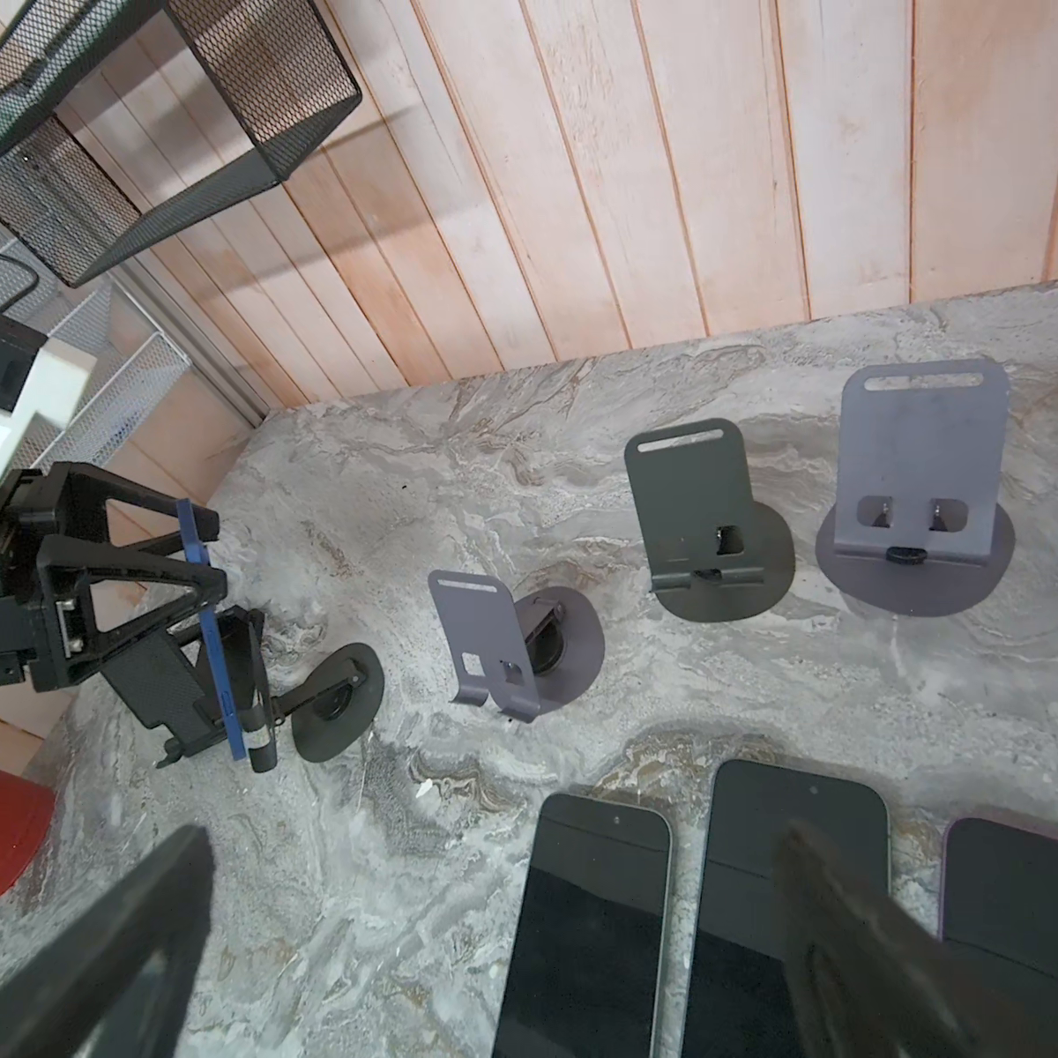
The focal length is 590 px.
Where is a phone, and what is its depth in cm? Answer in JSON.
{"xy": [580, 1001], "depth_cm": 26.9}
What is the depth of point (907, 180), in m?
0.378
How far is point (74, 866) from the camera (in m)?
0.481
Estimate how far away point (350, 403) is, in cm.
73.0
